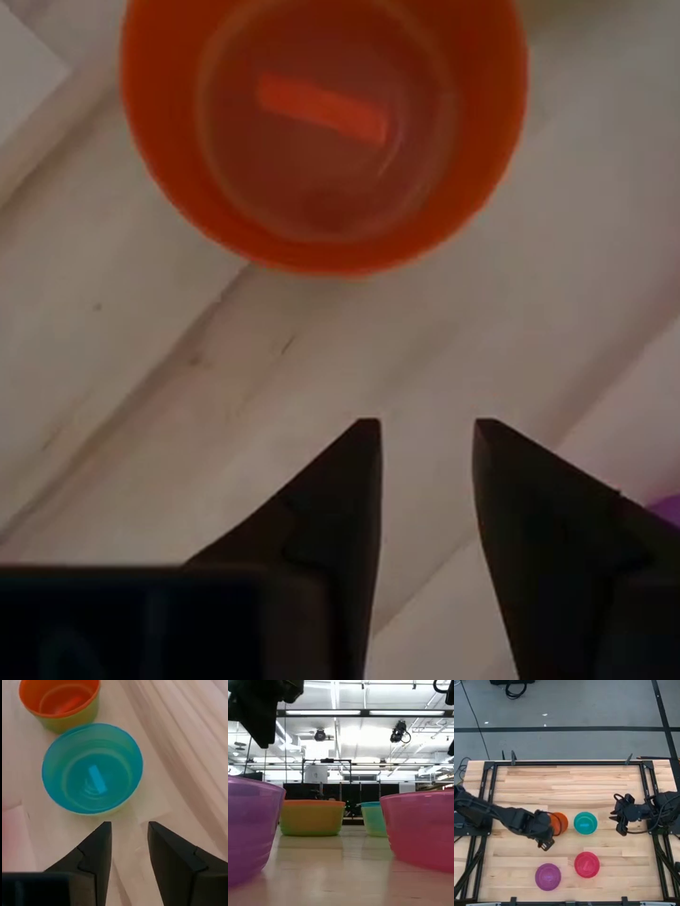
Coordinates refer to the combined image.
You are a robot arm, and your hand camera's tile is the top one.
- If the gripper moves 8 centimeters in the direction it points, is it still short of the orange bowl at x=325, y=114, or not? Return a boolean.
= True
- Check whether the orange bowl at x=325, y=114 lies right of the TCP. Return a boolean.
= False
